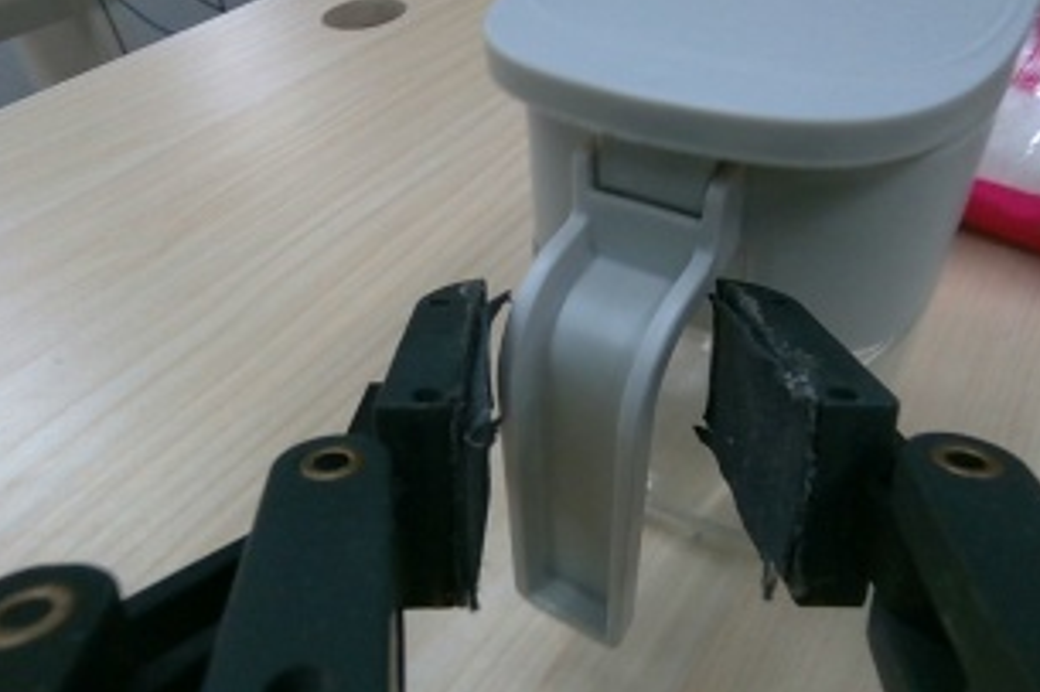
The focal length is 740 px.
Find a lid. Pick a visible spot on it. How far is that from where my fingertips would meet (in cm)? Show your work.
Where the fingertips would meet: at (609, 328), depth: about 11.2 cm
Lid: at (762, 28), depth: about 10.2 cm
Forward = object depth - fingertip depth = 10.2 - 11.2 = -1.0 cm
Right of the fingertips: about 2.0 cm
Down from the fingertips: about -4.2 cm
Straight-line distance = sqrt(forward^2 + right^2 + down^2) = sqrt((-1.0)^2 + 2.0^2 + (-4.2)^2) = 4.8 cm
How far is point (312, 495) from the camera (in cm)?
6.5
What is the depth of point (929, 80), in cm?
8.9
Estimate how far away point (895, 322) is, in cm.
10.2
